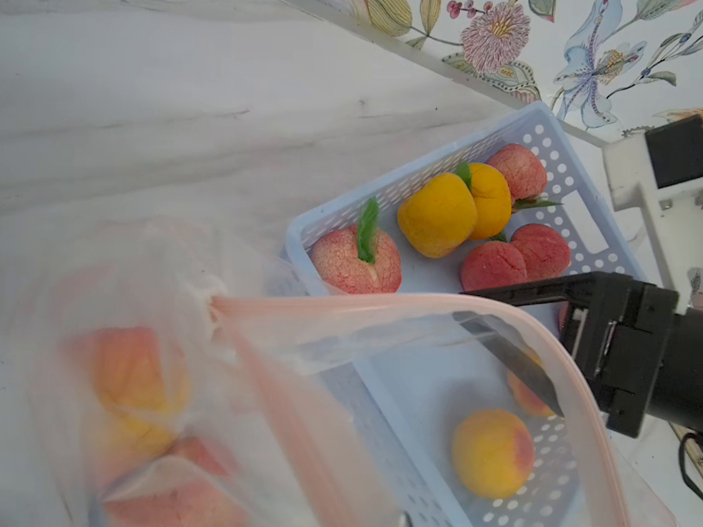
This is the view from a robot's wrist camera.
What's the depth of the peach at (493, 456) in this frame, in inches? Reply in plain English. Along the camera's viewing axis, the peach at (493, 456) is 11.8 inches out.
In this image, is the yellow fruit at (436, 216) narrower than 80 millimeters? yes
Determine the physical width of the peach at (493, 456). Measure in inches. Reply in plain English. The true width of the peach at (493, 456) is 2.4 inches.
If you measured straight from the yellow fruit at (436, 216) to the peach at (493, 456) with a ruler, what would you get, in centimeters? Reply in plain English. From the yellow fruit at (436, 216) to the peach at (493, 456) it is 17.4 centimeters.
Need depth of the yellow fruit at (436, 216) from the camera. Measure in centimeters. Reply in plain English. The yellow fruit at (436, 216) lies at roughly 32.8 centimeters from the camera.
